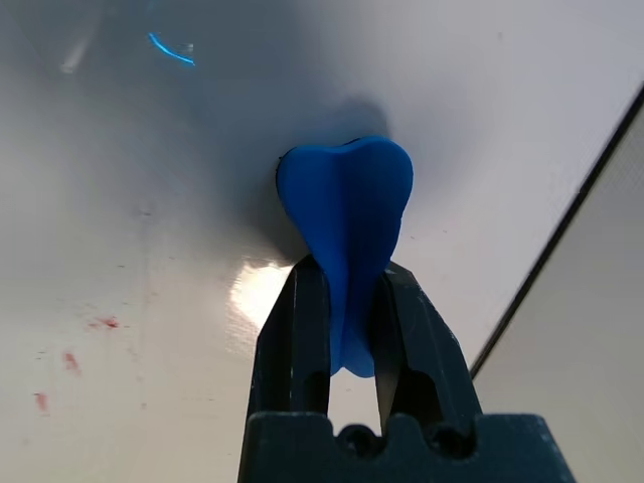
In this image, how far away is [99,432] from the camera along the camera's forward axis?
150 mm

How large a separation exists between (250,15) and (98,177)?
0.061 meters

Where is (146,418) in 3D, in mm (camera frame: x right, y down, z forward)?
(-65, 68, 151)

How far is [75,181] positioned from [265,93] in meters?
0.059

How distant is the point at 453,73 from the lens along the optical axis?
0.387 ft

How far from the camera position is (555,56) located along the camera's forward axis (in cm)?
12.1

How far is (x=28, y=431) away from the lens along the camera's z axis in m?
0.143

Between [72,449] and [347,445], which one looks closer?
[347,445]

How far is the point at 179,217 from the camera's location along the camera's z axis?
121 mm

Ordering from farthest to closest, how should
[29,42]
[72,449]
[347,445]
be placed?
[72,449]
[29,42]
[347,445]

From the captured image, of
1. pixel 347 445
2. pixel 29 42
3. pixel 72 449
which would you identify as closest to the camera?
pixel 347 445

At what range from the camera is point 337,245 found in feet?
0.351

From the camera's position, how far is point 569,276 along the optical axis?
6.45 inches

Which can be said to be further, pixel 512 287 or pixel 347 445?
pixel 512 287

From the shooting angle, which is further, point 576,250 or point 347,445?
point 576,250

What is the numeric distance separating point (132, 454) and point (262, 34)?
163 millimetres

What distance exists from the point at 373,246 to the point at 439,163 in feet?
0.139

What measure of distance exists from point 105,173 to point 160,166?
0.051 feet

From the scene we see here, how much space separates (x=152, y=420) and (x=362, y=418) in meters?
0.086

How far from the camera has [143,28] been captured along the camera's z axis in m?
0.100

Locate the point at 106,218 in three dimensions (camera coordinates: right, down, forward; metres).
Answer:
(-0.062, -0.007, 0.117)

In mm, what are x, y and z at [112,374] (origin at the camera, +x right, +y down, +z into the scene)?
(-73, 47, 139)

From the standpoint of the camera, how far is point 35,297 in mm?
123
